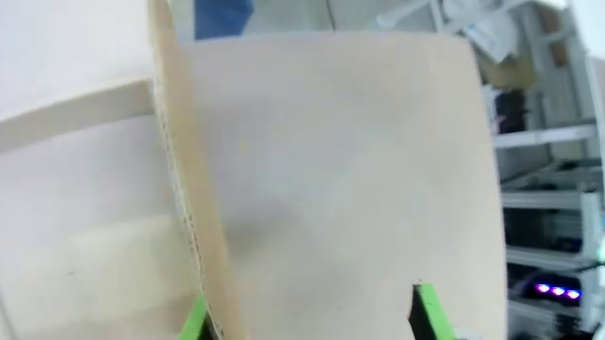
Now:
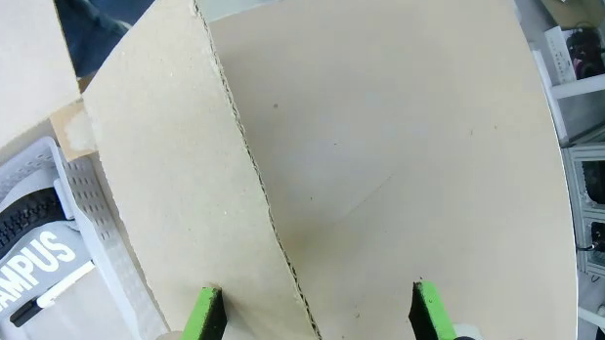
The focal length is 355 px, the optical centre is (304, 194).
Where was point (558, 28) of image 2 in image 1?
[489, 86]
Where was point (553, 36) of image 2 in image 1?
[484, 93]
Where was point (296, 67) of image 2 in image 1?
[318, 93]
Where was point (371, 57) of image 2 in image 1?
[375, 95]
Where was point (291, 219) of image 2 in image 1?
[300, 220]
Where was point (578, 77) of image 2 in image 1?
[500, 132]
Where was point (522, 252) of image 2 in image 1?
[467, 266]
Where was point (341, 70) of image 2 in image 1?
[352, 102]
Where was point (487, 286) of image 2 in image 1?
[440, 292]
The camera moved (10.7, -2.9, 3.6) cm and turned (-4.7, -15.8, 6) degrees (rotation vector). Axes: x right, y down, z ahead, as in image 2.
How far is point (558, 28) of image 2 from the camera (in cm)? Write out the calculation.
Match in image 1: (489, 86)
Lens distortion: too large to triangulate
Depth by eye ≈ 107.4 cm
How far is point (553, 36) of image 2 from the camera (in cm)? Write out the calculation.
Match in image 1: (484, 93)
Lens distortion: too large to triangulate
Depth by eye ≈ 111.7 cm
